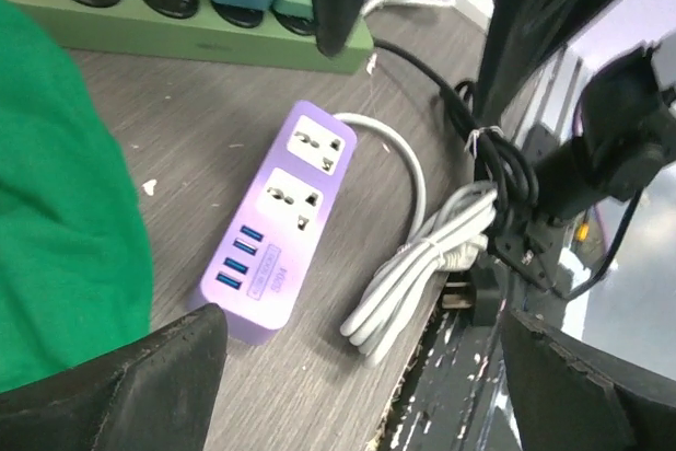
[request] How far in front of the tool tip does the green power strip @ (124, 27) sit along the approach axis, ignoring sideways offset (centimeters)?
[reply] 20.2
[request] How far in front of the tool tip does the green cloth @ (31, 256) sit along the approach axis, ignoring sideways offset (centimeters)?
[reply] 4.3
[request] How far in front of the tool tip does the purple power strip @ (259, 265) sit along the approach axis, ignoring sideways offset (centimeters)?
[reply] 7.7
